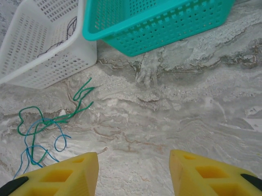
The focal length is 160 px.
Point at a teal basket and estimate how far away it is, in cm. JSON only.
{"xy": [164, 24], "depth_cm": 24.3}
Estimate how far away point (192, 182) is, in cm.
6.1
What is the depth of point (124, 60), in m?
0.347
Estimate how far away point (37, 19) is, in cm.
52.7
